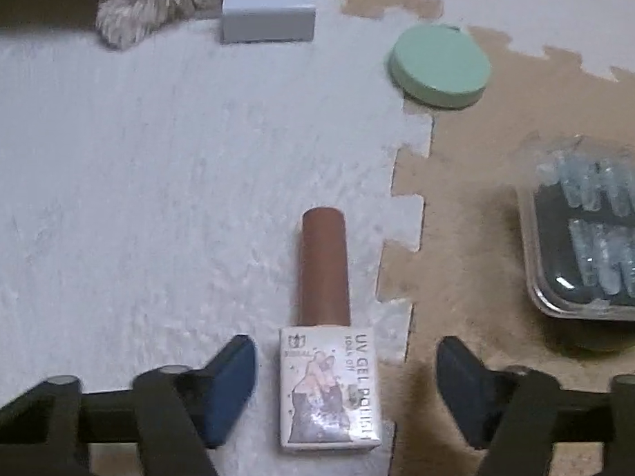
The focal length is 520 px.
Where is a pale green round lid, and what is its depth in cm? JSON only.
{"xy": [437, 64], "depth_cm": 23.9}
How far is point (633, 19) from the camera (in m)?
0.309
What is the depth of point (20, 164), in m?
0.202
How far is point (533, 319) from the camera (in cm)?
19.2
